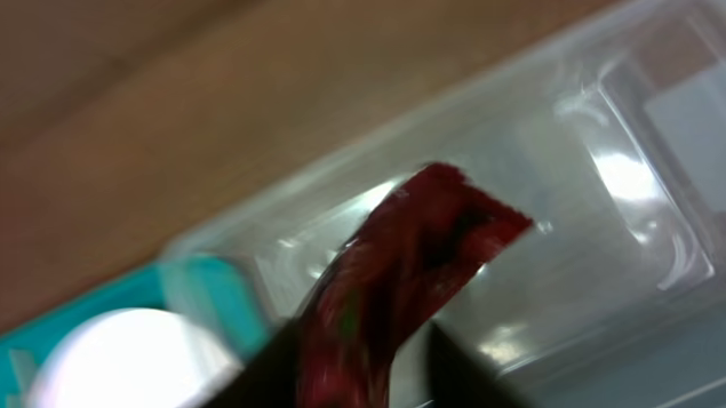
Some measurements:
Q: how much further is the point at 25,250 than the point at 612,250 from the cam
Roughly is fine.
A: 7 centimetres
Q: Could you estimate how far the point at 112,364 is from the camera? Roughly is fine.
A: 30 centimetres
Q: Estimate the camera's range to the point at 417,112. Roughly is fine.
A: 29 centimetres
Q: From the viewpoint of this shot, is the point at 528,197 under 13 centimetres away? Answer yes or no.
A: No
